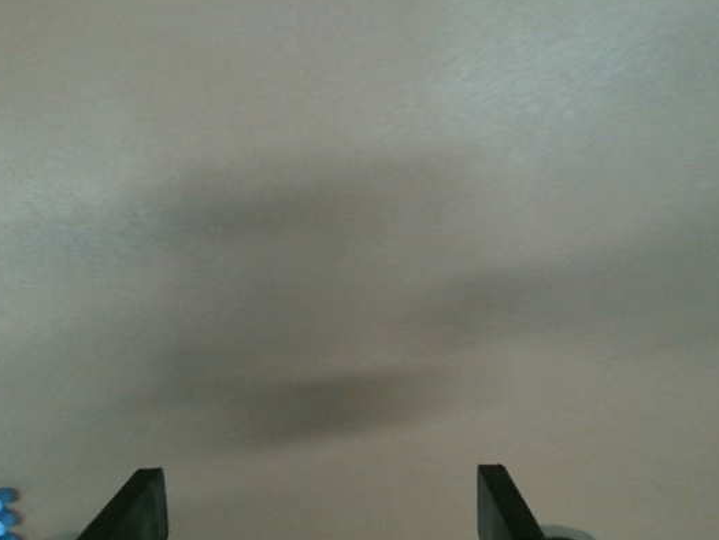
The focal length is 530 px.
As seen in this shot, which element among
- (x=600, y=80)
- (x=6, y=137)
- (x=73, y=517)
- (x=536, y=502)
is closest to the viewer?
(x=600, y=80)

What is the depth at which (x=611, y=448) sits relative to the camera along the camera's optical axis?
252mm

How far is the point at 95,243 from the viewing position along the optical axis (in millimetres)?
249

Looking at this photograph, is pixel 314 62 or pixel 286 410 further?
pixel 286 410

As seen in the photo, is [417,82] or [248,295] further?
[248,295]

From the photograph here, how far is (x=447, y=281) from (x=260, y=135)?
105 millimetres

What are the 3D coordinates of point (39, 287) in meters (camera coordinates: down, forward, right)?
(0.008, 0.256, -0.157)

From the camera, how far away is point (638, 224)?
22.8 cm

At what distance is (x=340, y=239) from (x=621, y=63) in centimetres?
13.6

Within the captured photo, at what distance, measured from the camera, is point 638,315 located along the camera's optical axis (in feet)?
0.78

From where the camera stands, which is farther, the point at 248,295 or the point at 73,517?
the point at 73,517

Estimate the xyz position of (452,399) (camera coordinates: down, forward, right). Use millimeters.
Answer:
(62, 253, 45)

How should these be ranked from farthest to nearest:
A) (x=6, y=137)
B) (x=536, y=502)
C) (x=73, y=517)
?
(x=73, y=517) > (x=536, y=502) > (x=6, y=137)

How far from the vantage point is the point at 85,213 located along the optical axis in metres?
0.25

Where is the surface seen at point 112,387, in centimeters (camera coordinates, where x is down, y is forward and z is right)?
(5.9, 26.5, -12.5)

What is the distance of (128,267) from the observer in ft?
0.82

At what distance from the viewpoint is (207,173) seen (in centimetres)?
23.8

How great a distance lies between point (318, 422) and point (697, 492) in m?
0.19

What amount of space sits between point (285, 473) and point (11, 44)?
236mm

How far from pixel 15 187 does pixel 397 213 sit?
179 millimetres

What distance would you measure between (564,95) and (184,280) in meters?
0.19

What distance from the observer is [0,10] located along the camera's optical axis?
0.23m

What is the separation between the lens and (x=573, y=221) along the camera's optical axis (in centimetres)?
23.0
